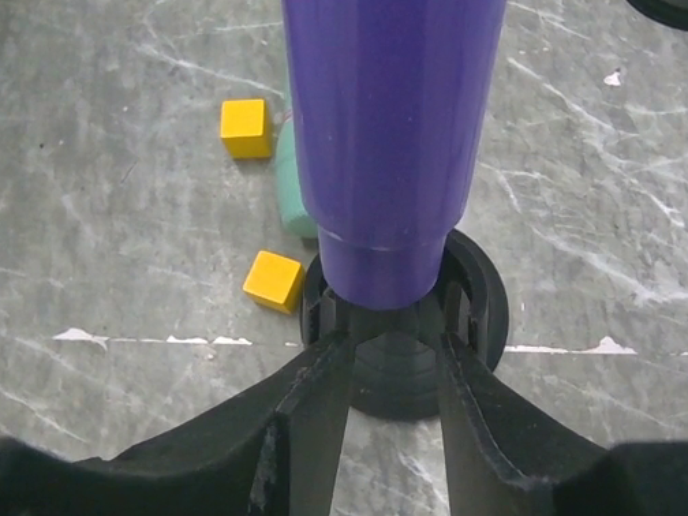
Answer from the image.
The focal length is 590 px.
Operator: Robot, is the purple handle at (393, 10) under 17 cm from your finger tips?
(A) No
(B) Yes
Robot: B
